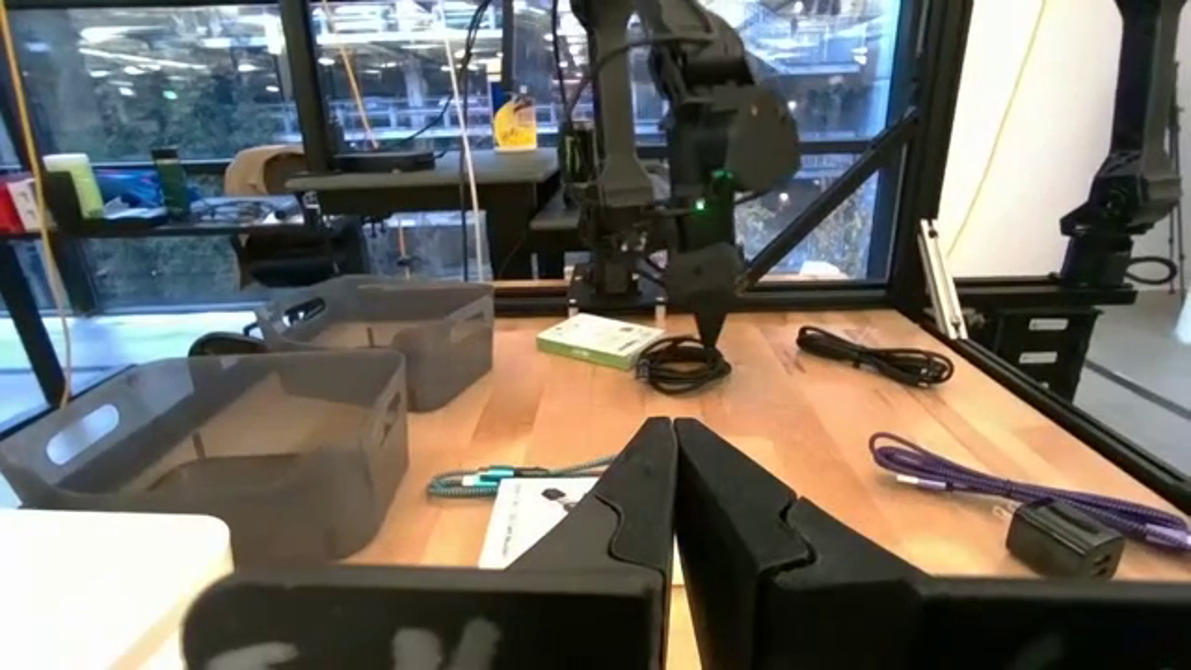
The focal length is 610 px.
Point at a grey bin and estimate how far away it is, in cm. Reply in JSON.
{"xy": [345, 308], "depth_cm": 67.6}
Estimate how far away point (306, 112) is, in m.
1.033
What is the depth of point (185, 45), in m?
3.049
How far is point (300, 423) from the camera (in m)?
0.461
